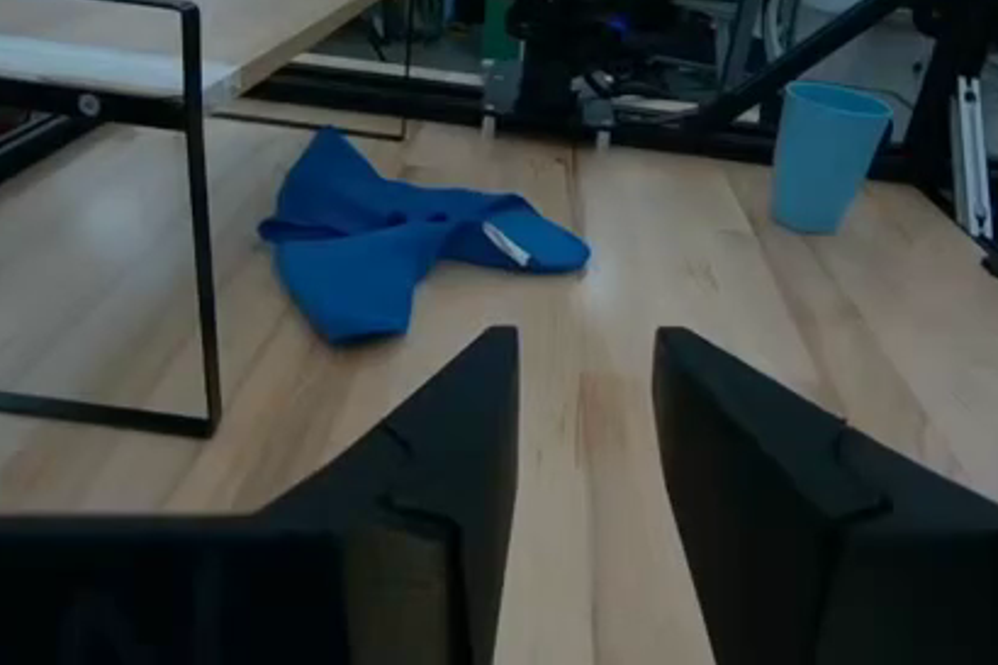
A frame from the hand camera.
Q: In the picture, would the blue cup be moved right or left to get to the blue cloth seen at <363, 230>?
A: left
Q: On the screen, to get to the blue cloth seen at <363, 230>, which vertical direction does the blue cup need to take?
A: down
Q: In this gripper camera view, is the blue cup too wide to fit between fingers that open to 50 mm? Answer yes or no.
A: yes
